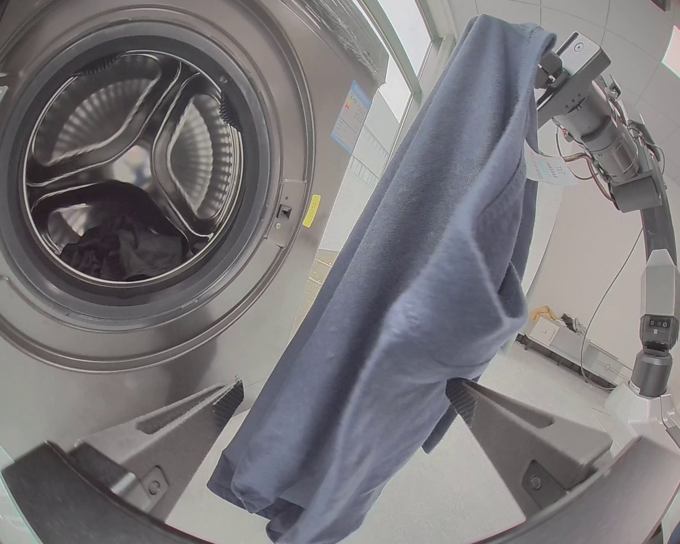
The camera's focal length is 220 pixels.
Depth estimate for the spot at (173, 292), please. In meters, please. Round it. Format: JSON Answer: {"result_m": 0.23}
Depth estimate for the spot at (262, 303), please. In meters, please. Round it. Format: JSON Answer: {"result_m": 0.34}
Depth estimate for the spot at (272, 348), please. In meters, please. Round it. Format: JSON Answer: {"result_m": 0.41}
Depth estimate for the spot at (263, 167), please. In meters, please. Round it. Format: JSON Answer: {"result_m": 0.25}
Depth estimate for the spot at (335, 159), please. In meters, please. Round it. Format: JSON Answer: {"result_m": 0.33}
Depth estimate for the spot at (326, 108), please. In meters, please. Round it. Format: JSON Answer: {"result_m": 0.27}
